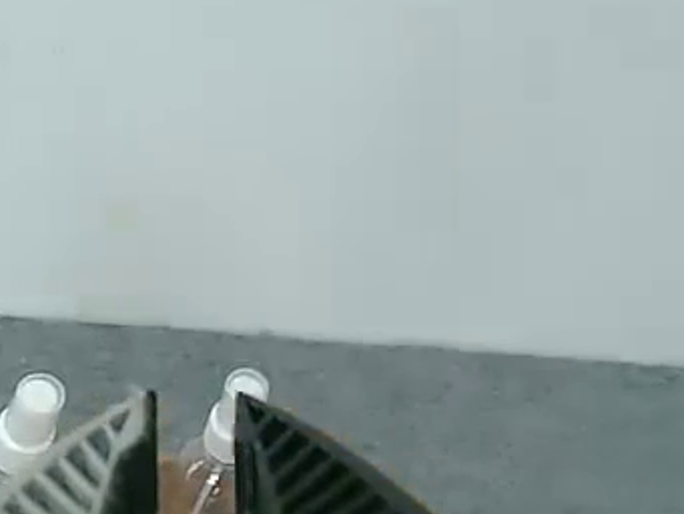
What's the spatial distance between the spot at (478, 376) and the spot at (526, 340) (millimetres)?
~63 mm
What is the true 3D distance from the spot at (225, 225) to the spot at (273, 181) (millimetres)?
~43 mm
Determine whether the spot at (406, 25) is positioned at a distance of less than 700 mm from the camera.
yes
Range to the spot at (478, 376) (millimetres)?
~675 mm
the spot at (199, 312) further from lens than the spot at (660, 410)
no
The spot at (526, 340) or the spot at (225, 225), farther from camera?
the spot at (526, 340)
